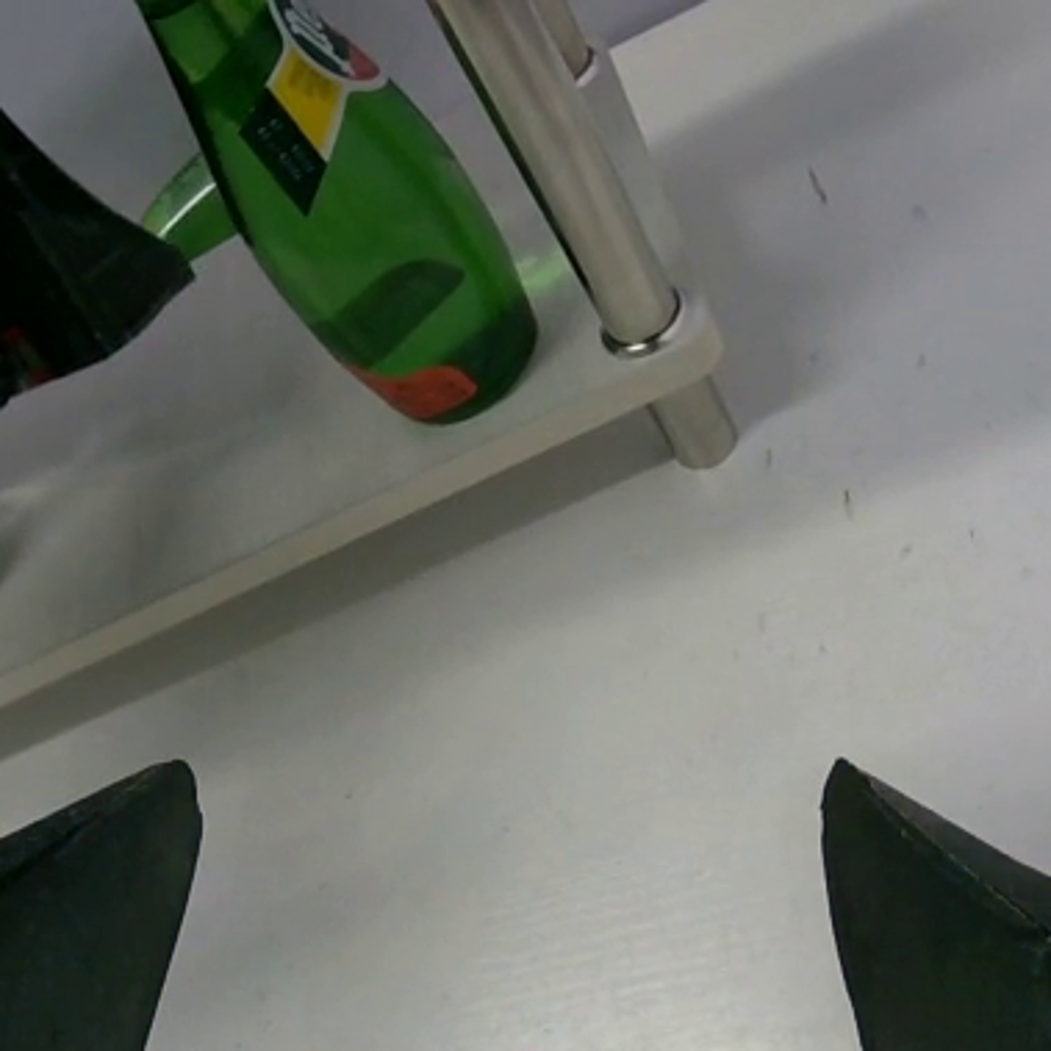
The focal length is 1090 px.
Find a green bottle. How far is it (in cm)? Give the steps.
Location: (345, 192)
Edge pixels: (251, 245), (431, 125)
Span in pixels = √((431 − 251)² + (245 − 125)²) = 216 px
Actual span ≈ 6.4 cm
Depth = focal length × actual span ÷ span in pixels = 1090 × 6.4 ÷ 216 = 32.3 cm
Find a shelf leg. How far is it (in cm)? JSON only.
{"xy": [517, 54], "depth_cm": 26.2}
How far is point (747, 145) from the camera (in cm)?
47.4
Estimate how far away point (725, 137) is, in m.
0.483
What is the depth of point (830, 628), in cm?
34.6
